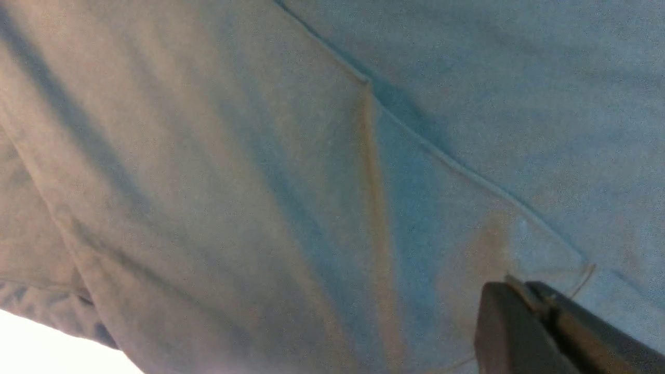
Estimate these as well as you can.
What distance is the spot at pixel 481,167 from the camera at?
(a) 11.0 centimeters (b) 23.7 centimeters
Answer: (b)
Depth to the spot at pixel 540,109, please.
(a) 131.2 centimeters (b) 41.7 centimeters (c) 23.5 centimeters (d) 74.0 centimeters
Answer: (c)
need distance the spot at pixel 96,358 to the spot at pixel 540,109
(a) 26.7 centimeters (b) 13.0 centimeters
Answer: (a)
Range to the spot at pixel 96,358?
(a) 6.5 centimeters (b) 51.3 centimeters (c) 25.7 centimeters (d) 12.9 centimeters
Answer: (c)
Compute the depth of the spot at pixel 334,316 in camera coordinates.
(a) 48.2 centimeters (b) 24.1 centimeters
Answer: (b)
